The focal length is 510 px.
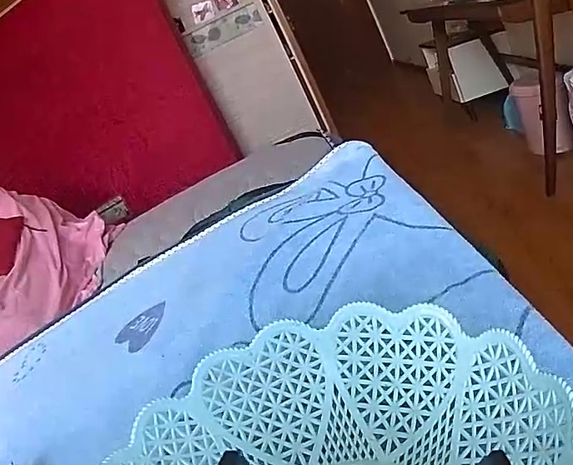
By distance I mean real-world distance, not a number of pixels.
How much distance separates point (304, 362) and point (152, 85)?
3.100 meters

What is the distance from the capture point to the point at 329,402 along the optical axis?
25.6cm

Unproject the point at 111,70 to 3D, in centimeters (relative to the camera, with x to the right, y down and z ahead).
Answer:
(-111.4, -105.5, 301.8)

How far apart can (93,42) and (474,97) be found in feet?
7.602

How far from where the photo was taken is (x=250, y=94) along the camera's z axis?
345.3cm

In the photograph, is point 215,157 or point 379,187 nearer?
point 379,187

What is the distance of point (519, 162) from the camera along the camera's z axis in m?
2.105

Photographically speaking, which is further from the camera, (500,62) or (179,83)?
(179,83)

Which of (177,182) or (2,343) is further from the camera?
(177,182)

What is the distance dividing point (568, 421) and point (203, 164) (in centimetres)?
319.9

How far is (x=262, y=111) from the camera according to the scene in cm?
349.0

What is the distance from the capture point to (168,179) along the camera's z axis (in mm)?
3242

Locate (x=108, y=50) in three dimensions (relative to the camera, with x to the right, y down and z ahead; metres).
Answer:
(-1.136, -1.180, 2.975)

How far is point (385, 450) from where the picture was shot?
9.15 inches

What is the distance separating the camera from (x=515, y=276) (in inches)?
56.57

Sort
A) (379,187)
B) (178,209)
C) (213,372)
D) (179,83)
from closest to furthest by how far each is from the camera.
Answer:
1. (213,372)
2. (379,187)
3. (178,209)
4. (179,83)

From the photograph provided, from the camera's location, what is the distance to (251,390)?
0.264 metres

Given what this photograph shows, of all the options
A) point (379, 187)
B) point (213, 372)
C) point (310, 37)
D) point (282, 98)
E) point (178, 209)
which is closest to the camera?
point (213, 372)

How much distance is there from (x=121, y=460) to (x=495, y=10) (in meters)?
1.831

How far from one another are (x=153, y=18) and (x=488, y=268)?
3100 millimetres

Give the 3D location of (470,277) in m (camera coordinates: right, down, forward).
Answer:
(0.123, 0.028, 0.327)

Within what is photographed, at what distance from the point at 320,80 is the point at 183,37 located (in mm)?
2312

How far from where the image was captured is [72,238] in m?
2.179
